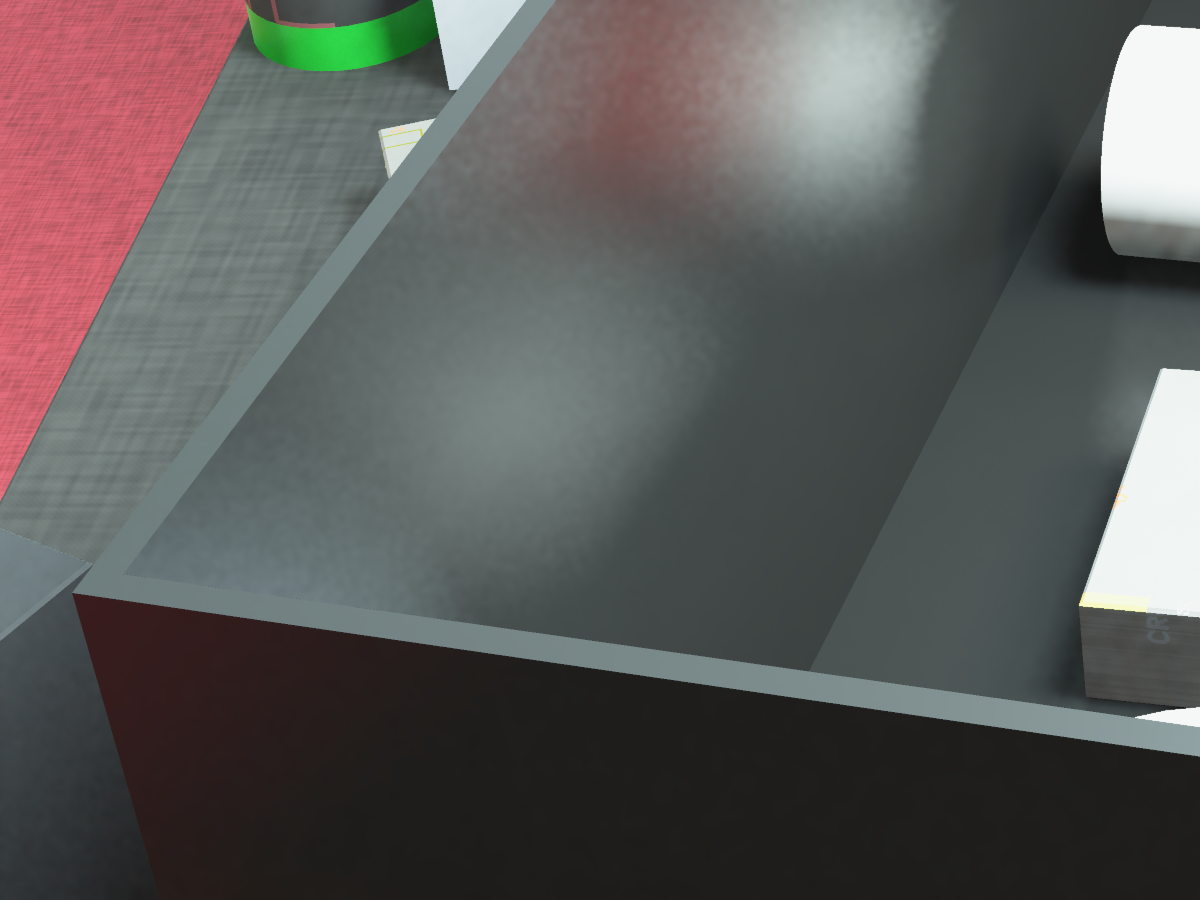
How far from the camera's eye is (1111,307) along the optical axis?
3.047 ft

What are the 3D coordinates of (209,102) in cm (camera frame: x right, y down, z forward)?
(-11.8, -10.5, 108.9)

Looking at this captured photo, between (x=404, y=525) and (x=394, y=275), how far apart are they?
45mm

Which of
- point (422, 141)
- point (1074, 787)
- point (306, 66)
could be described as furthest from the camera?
point (306, 66)

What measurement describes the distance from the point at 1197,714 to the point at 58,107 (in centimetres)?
200.8

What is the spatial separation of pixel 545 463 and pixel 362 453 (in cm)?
7.8

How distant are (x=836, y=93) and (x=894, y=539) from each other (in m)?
0.120

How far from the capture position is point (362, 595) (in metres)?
0.603

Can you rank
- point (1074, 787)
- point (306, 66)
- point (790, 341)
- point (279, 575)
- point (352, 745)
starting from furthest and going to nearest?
point (306, 66), point (790, 341), point (279, 575), point (352, 745), point (1074, 787)

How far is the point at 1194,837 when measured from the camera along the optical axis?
471 mm

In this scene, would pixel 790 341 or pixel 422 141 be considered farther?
pixel 790 341

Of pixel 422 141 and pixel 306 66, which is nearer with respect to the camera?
pixel 422 141

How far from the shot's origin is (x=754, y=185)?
0.757 metres

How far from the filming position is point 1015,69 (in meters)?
0.929

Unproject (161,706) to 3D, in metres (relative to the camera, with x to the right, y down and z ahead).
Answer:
(-0.065, 0.038, 0.532)

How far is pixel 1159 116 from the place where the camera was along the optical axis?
90.3 centimetres

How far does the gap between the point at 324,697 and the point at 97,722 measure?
24.6cm

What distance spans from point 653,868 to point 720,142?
0.254m

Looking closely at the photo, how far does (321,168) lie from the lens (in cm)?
104.8

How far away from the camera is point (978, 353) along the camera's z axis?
0.920m

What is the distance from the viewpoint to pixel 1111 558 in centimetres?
80.0

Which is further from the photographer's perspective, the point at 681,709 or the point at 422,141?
the point at 422,141

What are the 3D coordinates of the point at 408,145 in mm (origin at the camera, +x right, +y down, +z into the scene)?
(-53, -85, 998)
